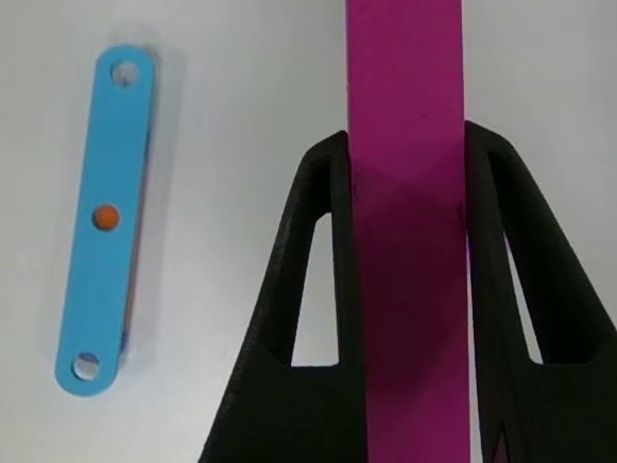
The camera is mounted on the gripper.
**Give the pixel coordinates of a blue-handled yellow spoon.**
I can't tell, because I don't see any blue-handled yellow spoon.

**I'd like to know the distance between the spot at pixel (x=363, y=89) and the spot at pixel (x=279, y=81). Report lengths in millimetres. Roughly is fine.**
Best guess: 135 mm.

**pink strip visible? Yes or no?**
Yes

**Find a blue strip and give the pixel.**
(x=105, y=218)

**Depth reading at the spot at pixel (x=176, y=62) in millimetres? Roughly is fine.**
Looks like 253 mm.

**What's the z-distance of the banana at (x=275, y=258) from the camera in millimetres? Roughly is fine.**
This image doesn't seem to have a banana in it.

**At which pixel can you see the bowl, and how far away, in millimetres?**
I don't see the bowl anywhere in the frame.

